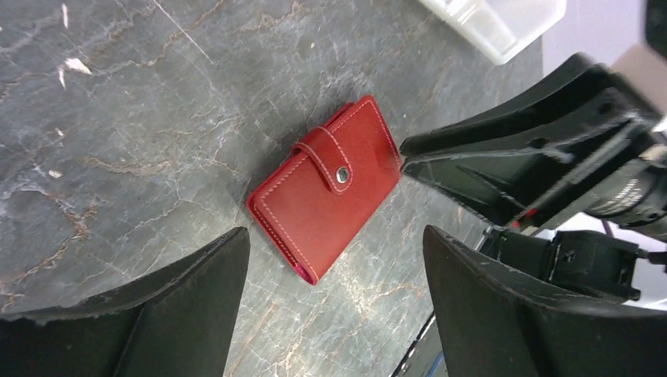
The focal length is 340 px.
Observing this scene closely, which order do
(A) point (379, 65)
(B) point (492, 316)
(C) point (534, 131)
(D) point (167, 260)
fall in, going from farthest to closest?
(A) point (379, 65) > (C) point (534, 131) > (D) point (167, 260) > (B) point (492, 316)

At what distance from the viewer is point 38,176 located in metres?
0.125

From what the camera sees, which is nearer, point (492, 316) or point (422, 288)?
point (492, 316)

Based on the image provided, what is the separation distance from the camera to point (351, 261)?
0.857 feet

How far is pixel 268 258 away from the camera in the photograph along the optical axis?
0.672 ft

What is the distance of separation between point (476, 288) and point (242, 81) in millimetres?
149

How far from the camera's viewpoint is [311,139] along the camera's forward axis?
0.193 m

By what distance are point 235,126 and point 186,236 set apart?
6.1 centimetres

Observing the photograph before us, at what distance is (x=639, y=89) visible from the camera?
0.177 m

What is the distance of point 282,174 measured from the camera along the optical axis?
7.20 inches

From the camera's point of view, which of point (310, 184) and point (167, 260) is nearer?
point (167, 260)

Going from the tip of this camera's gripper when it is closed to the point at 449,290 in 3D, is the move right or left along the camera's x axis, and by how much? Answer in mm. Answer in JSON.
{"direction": "right", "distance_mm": 38}

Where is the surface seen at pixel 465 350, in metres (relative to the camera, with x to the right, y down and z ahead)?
(0.037, 0.047, 0.098)

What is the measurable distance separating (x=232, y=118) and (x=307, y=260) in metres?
0.090

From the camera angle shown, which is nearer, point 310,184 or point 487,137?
point 310,184

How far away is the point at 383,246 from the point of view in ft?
0.947

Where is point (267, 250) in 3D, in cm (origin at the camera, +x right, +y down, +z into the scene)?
(-4.3, 3.6, 20.3)

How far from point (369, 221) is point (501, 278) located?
0.185m

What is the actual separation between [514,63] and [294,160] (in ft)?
1.327

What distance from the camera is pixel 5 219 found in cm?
12.0

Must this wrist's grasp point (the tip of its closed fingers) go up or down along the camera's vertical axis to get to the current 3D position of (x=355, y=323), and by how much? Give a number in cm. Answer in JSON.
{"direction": "down", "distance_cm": 9.0}

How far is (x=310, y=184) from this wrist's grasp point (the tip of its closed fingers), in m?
0.052

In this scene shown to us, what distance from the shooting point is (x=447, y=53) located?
324 millimetres

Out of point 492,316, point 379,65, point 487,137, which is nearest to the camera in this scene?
point 492,316

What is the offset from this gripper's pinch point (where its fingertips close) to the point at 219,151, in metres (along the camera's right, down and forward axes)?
(-0.059, -0.038, 0.024)

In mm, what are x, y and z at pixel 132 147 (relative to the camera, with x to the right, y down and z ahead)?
(-89, -18, 145)

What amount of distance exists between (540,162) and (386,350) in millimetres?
216
